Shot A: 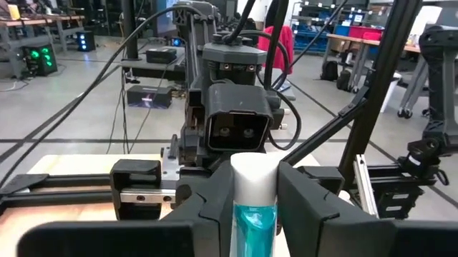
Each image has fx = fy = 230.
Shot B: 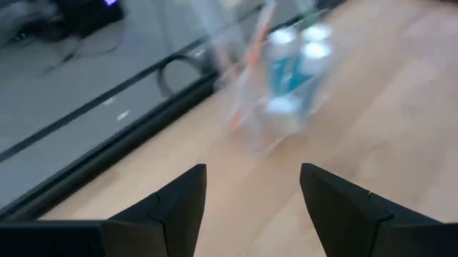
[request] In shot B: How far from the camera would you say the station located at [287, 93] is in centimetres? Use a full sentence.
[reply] The estimated depth of the station located at [287, 93] from the camera is 23.4cm.
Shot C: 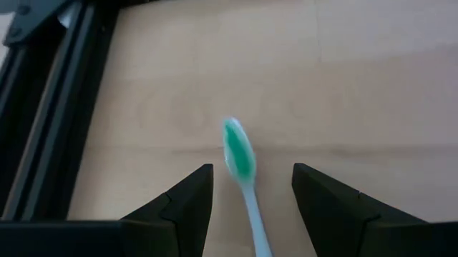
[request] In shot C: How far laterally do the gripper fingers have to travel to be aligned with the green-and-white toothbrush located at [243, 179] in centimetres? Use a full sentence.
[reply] Relative to the jaws, the side-to-side position of the green-and-white toothbrush located at [243, 179] is 0.4cm left.
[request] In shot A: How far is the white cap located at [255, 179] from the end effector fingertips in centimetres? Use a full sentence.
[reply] The distance from the fingertips to the white cap located at [255, 179] is 1.6cm.
